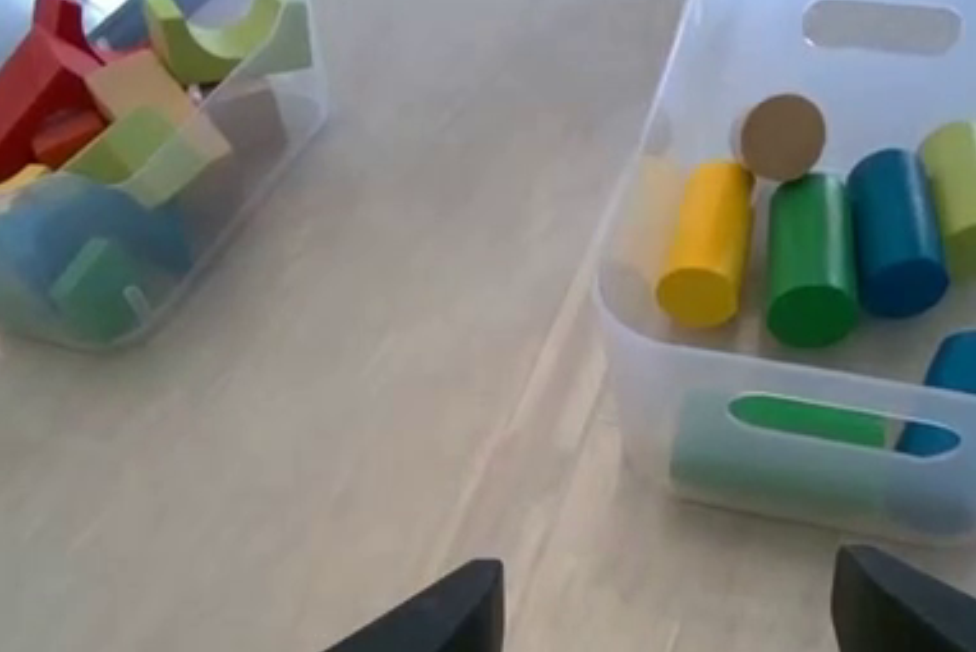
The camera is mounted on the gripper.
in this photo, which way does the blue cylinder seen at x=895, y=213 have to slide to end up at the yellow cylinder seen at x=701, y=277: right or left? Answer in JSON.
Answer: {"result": "left"}
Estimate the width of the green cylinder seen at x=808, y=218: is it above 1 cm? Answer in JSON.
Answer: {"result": true}
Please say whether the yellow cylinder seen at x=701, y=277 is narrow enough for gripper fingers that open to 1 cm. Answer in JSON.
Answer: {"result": false}
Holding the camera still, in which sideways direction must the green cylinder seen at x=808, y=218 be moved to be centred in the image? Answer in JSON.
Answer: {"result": "left"}
